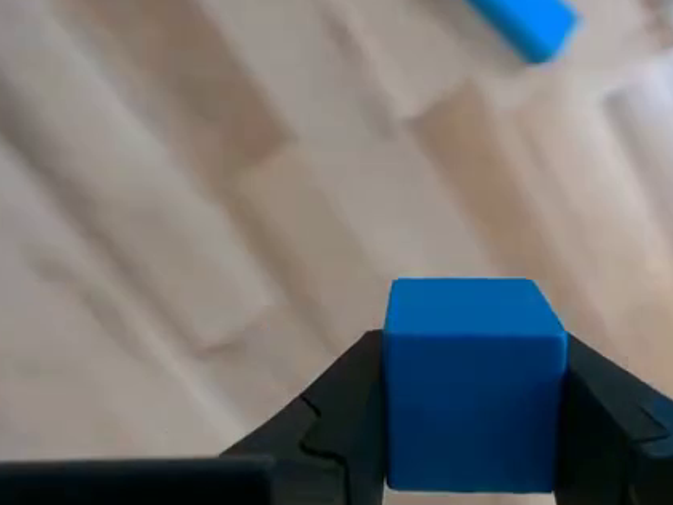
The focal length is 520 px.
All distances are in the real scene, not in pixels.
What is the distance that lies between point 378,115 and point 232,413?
14.2 cm

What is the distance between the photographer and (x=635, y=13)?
24.1 cm

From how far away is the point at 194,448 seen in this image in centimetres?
22.6

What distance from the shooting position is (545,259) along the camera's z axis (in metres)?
0.247

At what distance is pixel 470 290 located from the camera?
9.9 centimetres

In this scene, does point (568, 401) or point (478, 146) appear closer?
point (568, 401)

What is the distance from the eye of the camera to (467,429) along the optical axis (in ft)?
0.267

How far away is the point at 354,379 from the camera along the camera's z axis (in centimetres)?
8.2

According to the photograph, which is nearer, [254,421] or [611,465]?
[611,465]

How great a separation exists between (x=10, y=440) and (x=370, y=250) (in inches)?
6.17

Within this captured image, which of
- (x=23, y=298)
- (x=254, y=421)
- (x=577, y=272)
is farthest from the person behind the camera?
(x=577, y=272)

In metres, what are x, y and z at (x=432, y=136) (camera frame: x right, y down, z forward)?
(0.043, -0.052, 0.230)

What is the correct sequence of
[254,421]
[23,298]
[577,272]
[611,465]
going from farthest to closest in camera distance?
[577,272], [254,421], [23,298], [611,465]

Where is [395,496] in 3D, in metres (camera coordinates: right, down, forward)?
(0.029, 0.117, 0.246)

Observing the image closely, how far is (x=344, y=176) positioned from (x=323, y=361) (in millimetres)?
82

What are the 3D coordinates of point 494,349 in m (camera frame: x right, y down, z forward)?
(0.025, 0.015, 0.078)

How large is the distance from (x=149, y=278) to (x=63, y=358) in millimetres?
44

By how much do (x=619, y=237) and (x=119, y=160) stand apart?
0.769 ft

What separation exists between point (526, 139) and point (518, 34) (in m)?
0.047

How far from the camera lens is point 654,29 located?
0.802 feet

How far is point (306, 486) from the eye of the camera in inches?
2.09

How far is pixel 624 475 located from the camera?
5.8 centimetres
